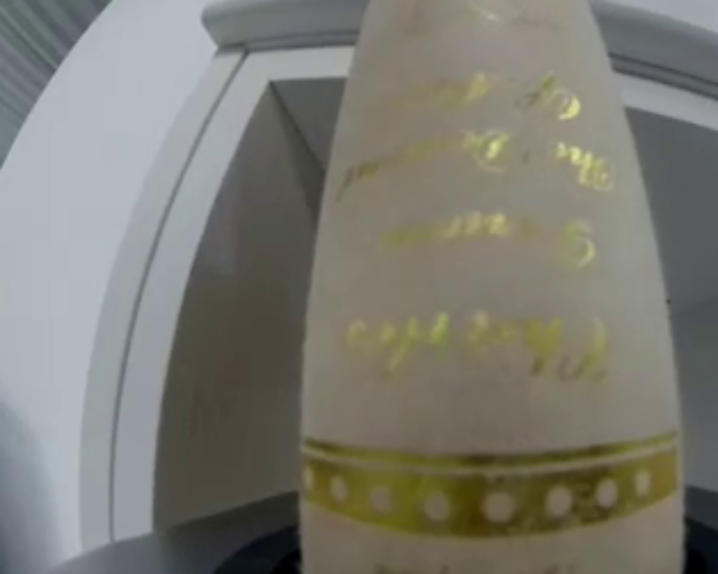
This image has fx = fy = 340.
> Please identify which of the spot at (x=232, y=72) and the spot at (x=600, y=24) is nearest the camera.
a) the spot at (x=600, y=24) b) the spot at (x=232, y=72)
a) the spot at (x=600, y=24)
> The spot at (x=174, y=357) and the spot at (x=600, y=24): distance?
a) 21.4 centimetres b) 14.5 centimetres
b) 14.5 centimetres
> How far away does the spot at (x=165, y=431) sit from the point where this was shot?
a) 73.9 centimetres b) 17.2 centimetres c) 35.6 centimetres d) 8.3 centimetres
d) 8.3 centimetres
